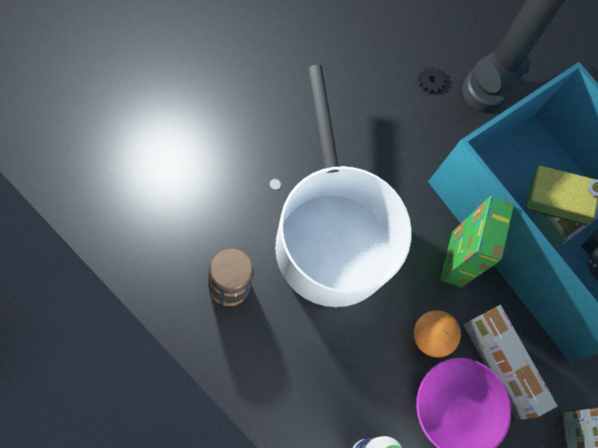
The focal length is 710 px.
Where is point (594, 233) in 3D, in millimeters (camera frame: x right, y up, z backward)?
(510, -16, -1222)

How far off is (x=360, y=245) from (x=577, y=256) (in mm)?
382

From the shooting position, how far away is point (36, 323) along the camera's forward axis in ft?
1.707

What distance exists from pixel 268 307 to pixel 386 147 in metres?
0.356

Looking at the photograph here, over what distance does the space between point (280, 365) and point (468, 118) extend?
562 millimetres

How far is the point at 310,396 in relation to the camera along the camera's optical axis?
1.098 metres

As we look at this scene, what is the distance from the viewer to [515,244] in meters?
1.109

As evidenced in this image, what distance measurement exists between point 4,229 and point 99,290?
0.086 metres

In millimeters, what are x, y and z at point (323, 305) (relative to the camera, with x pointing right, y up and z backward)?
(39, -131, -1145)

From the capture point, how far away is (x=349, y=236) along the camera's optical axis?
1185 mm

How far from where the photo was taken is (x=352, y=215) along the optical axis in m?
1.198

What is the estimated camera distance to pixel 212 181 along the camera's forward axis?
119.0 centimetres

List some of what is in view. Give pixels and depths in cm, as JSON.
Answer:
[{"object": "sponge", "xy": [561, 196], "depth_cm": 114.4}, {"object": "box", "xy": [477, 242], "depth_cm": 103.5}]

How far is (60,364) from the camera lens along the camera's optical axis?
51.3cm

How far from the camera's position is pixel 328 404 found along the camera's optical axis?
1.098m
